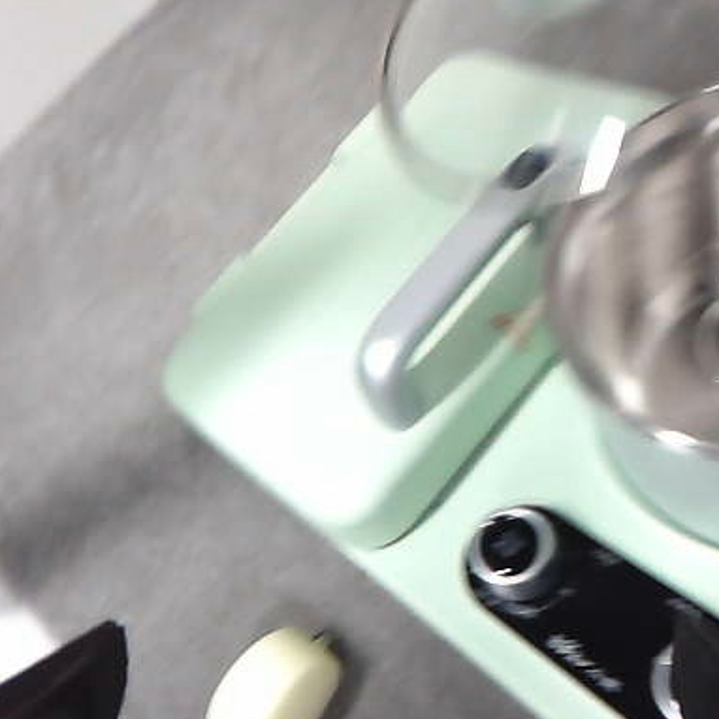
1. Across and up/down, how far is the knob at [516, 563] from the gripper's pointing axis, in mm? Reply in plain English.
To line the gripper up with the knob at [516, 563] in its own frame, it should move 44 mm right and 87 mm down.
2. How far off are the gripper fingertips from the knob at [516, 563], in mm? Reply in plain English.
The knob at [516, 563] lies roughly 204 mm from the fingertips.
